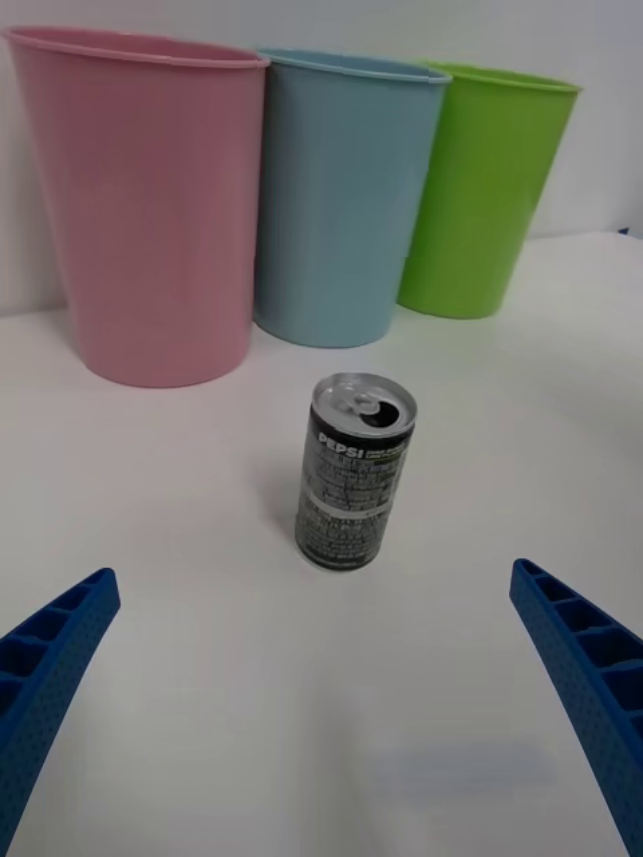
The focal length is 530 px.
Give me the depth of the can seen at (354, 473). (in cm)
25.2 centimeters.
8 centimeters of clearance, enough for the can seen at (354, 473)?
Yes.
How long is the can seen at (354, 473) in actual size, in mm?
111 millimeters.
